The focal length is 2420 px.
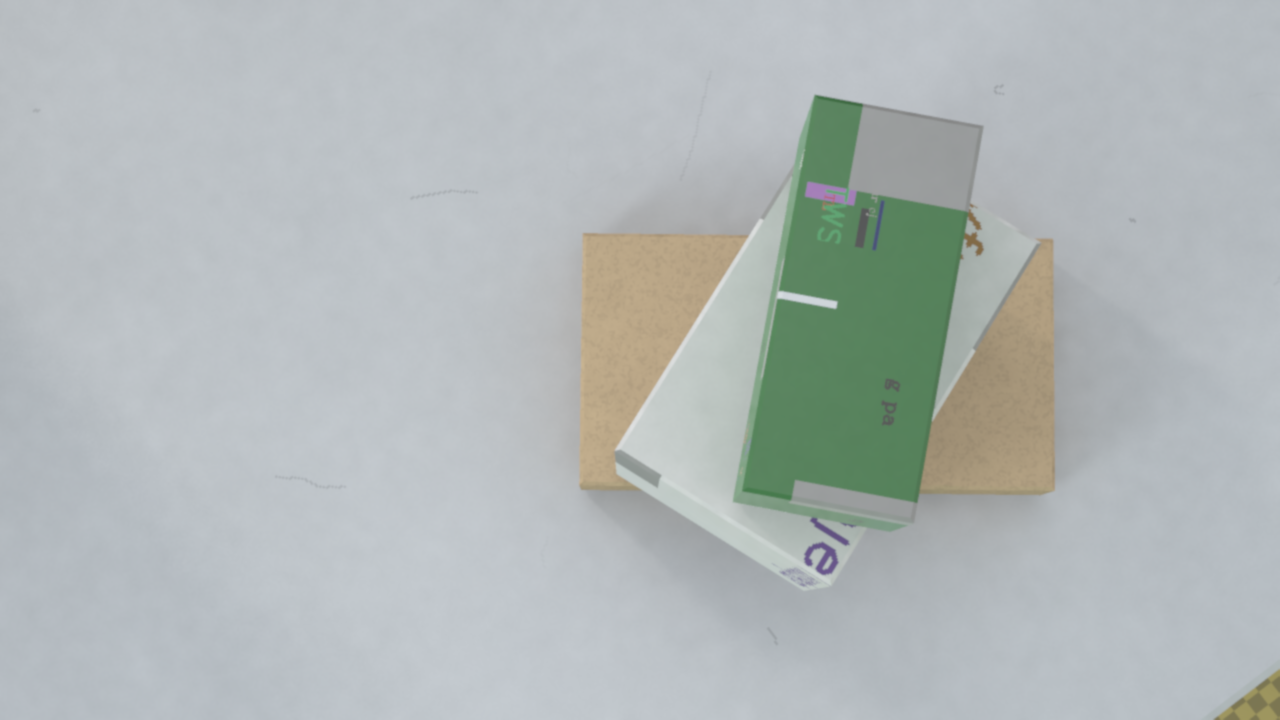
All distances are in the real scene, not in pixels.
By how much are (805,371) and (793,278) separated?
1.6 cm

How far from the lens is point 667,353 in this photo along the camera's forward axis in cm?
52.4

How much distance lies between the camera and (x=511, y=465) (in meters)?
0.541

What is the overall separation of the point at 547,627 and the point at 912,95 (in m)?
0.146

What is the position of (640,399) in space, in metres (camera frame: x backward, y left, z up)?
(-0.523, 0.000, -0.009)

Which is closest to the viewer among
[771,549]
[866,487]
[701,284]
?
[866,487]

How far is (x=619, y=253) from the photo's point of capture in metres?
0.526

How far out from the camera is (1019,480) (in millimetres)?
521

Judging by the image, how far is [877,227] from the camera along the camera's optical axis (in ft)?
1.353

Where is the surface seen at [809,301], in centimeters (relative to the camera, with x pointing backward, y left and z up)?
(-41.1, -2.9, 1.0)

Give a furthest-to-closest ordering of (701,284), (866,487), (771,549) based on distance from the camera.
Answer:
(701,284) → (771,549) → (866,487)

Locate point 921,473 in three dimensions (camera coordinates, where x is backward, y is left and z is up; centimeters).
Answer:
(-40.8, -4.7, -1.9)

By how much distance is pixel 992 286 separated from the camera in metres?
0.452

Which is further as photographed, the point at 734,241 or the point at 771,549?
the point at 734,241

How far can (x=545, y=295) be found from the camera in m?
0.545

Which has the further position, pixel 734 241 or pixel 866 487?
pixel 734 241

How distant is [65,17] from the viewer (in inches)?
21.72

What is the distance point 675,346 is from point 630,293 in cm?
1.5

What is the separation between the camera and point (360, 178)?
1.798ft

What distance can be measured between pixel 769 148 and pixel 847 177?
0.137 m

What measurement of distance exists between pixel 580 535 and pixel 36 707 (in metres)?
0.126

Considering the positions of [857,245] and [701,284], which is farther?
[701,284]

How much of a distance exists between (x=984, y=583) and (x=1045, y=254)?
0.245 ft
